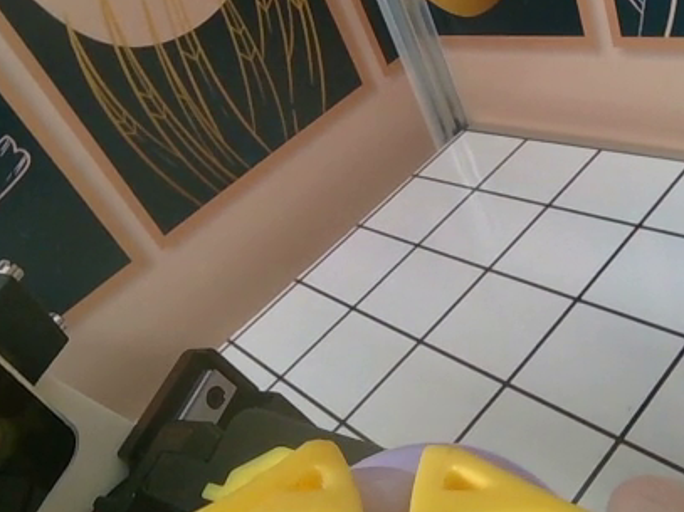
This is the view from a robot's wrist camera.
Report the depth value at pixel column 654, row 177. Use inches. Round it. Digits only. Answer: 25
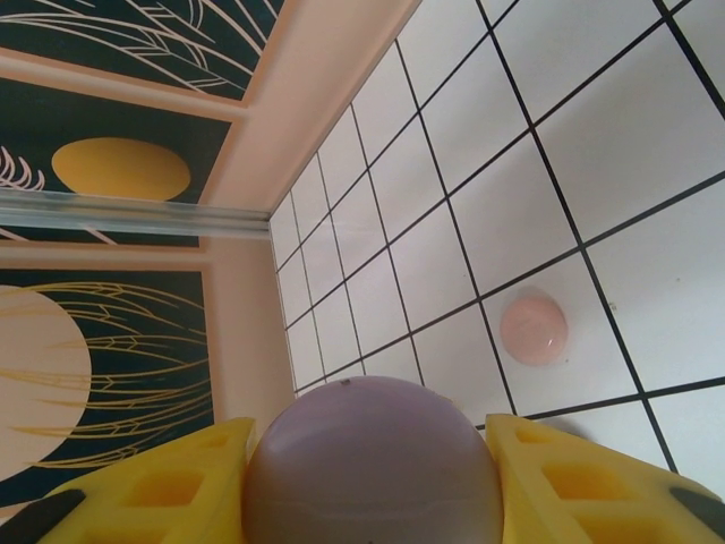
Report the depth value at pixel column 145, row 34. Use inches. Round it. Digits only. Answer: 18
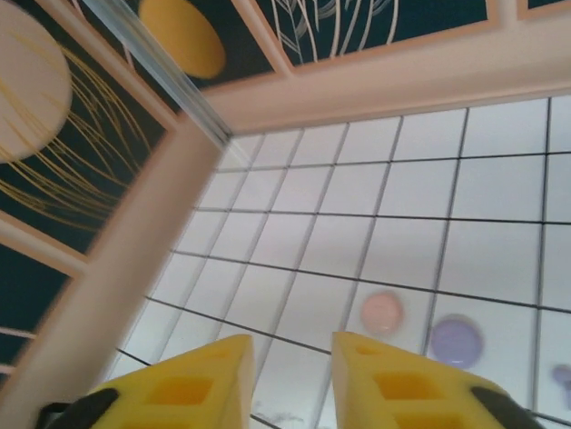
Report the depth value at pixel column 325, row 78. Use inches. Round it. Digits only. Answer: 25
